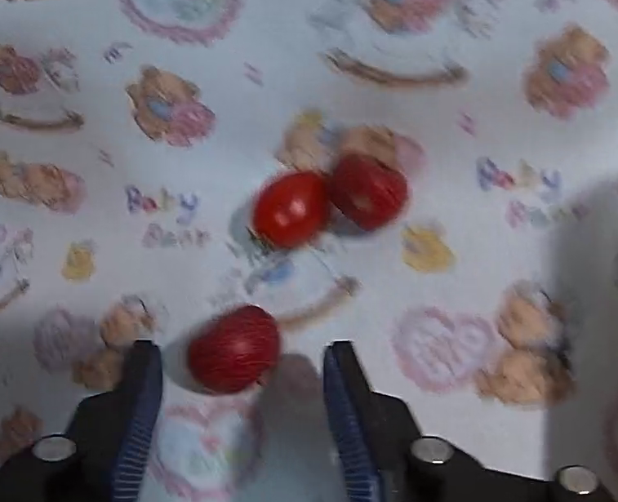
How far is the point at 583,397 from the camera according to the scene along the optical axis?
0.401 feet

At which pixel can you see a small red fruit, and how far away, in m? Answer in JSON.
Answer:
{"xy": [234, 349], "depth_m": 0.135}

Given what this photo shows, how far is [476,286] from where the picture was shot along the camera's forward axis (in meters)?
0.148

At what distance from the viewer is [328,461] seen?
12.9 centimetres

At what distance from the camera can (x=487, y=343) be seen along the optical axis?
138 millimetres

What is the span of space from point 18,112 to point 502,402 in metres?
0.192

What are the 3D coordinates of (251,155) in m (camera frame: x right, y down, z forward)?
(-0.020, -0.033, 0.172)

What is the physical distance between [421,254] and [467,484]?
0.094 meters

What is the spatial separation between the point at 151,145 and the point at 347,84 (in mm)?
76

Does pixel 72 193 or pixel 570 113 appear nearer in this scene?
pixel 570 113

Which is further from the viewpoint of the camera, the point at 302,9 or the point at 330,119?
the point at 330,119

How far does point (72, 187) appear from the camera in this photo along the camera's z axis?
190mm

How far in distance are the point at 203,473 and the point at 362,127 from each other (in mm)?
117

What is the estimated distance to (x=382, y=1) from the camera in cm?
12.2

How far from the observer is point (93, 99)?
157mm

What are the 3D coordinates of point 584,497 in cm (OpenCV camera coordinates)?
(4.6, 4.0, 6.6)

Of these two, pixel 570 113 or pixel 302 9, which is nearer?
pixel 302 9

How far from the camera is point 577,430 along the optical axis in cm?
11.8
